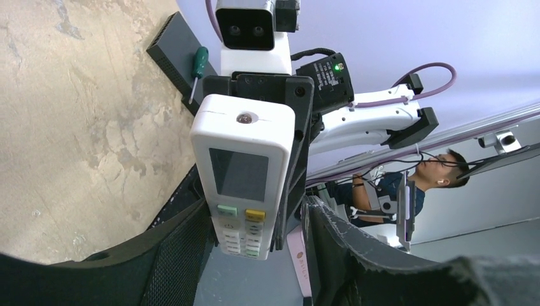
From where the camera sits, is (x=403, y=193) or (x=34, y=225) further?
(x=403, y=193)

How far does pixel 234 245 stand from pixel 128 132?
27.7 cm

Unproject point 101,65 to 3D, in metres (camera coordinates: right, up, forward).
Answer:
(-0.230, 0.120, 0.360)

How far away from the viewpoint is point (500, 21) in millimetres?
607

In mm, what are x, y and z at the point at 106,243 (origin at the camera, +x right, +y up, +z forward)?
(-181, -95, 291)

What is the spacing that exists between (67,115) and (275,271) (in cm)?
54.2

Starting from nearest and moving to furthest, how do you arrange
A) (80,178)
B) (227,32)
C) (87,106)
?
(227,32) < (80,178) < (87,106)

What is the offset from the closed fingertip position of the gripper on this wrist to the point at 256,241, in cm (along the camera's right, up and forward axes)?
(-0.3, -2.7, 1.3)

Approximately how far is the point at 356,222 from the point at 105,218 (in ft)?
4.578

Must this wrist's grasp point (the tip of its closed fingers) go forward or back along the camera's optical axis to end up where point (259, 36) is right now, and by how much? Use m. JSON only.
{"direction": "forward", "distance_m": 0.061}

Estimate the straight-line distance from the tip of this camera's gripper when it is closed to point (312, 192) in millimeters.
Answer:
769

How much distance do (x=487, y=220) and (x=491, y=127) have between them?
9.064 feet

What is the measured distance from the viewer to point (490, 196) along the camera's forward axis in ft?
8.764

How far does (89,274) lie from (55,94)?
32.3 cm

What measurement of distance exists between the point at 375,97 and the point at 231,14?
291mm

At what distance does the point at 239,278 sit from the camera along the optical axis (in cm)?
50.2

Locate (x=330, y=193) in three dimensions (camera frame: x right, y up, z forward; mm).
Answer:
(317, -215, 1552)

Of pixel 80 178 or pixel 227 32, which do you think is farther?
pixel 80 178

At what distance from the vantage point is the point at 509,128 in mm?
738

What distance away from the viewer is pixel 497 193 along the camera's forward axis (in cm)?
264.5

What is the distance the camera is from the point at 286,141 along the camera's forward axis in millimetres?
91

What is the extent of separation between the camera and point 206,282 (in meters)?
0.417

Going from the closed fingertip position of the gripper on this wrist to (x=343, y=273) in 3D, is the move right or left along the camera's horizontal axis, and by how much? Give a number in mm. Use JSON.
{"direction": "right", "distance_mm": 28}

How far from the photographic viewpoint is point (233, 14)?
0.625ft

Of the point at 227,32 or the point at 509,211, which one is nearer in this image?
the point at 227,32

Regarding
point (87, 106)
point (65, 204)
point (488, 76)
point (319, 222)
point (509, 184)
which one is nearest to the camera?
point (319, 222)

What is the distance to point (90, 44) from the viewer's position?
353mm
